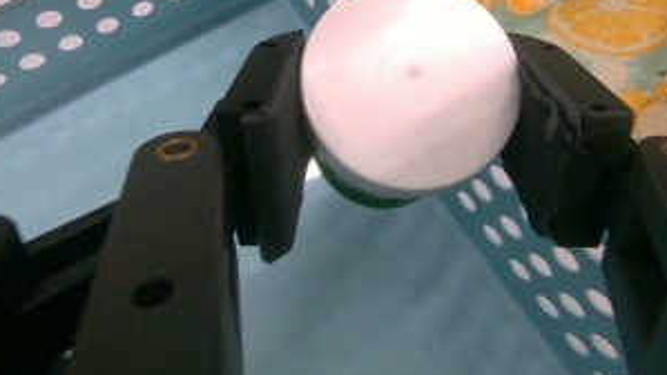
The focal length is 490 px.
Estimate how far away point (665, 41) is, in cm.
19.5
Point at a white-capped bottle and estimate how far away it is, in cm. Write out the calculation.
Position in the image: (409, 83)
Opposite edges: (311, 122), (511, 45)
Size in the image = √((511 - 311)² + (122 - 45)²) = 214 px
Real size ≈ 3.8 cm
Depth = focal length × real size / size in the image = 490 × 3.8 / 214 = 8.7 cm
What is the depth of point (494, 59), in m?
0.085
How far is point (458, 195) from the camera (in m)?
0.182
